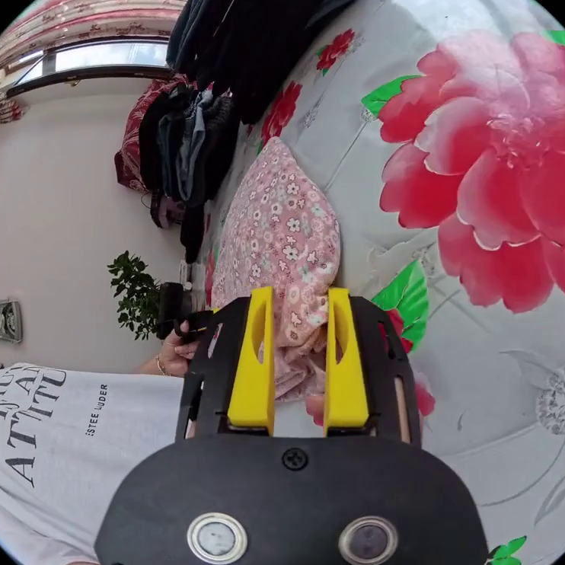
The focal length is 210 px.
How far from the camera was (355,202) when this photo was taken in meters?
0.13

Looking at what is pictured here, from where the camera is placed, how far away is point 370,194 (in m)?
0.12

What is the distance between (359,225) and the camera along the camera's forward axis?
12.8 cm

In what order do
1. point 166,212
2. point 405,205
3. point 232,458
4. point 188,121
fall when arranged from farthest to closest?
1. point 166,212
2. point 188,121
3. point 405,205
4. point 232,458

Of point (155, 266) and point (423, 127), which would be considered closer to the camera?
point (423, 127)

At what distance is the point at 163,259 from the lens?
1.28 meters

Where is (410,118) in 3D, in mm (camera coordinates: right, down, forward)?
(73, -96, 89)

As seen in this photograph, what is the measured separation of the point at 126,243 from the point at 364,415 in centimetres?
156.7

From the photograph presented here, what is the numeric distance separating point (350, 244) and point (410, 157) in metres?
0.07

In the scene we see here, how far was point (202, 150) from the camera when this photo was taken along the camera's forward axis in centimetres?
51.4

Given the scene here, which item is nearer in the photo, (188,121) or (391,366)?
(391,366)

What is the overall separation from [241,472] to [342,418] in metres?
0.03

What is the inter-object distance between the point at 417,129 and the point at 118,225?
1613mm

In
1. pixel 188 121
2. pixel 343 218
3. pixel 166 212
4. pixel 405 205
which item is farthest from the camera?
pixel 166 212

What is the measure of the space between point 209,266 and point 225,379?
2.268 ft

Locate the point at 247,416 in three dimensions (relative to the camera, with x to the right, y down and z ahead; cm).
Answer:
(-1.1, 4.2, 5.8)

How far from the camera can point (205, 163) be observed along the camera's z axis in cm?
56.3

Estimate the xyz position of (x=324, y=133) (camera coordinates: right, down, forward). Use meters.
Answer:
(0.038, -0.136, 0.166)

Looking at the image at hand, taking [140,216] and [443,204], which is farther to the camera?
[140,216]

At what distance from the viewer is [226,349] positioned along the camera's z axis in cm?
8.1

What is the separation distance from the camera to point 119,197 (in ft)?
3.81

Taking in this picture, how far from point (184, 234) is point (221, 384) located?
1.06 meters

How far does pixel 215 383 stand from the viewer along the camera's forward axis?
0.225 feet
